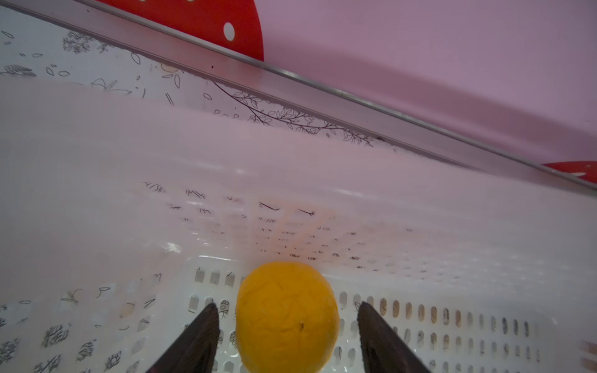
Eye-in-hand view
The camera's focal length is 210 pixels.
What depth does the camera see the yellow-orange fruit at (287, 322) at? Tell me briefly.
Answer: Maybe 9.3 cm.
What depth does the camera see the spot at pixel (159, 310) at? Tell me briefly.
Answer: Maybe 12.1 cm.
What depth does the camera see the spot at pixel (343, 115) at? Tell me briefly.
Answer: Maybe 16.8 cm.
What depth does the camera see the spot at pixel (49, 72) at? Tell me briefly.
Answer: Maybe 14.3 cm.
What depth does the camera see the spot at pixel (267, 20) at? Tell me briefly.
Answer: Maybe 14.7 cm.
